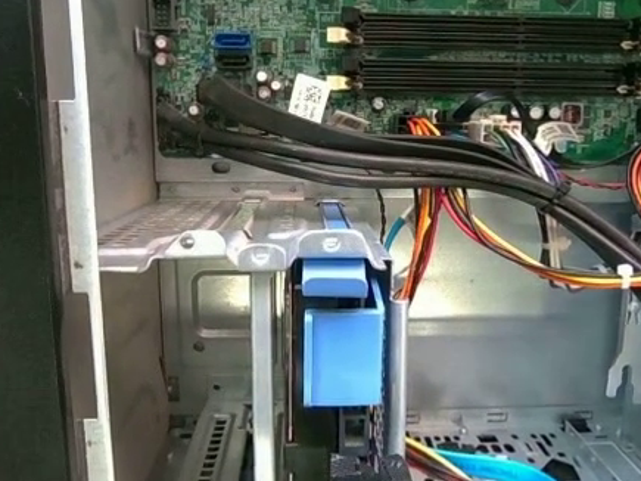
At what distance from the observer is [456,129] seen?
26.7 centimetres

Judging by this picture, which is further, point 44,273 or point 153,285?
point 153,285

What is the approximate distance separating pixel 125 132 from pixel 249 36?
0.074 m

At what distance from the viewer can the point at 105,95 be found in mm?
217

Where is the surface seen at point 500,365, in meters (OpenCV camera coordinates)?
(0.101, 0.070, 0.325)

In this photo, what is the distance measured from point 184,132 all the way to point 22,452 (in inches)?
5.60

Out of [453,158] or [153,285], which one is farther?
[153,285]

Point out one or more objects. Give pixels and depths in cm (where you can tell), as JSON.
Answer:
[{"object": "drive cage", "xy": [180, 232]}, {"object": "disk", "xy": [342, 335], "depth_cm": 15.3}]

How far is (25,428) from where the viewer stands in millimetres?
138

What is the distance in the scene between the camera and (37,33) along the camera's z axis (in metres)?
0.123

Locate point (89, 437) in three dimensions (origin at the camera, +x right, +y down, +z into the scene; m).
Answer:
(-0.057, 0.049, 0.146)

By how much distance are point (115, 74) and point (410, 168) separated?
0.395 feet

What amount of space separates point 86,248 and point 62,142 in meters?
0.025

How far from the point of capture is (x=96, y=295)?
140 mm

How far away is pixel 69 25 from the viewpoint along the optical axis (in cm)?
12.8

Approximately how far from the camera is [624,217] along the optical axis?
11.77 inches

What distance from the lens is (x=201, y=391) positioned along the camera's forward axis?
317 mm

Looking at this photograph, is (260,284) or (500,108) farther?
(500,108)
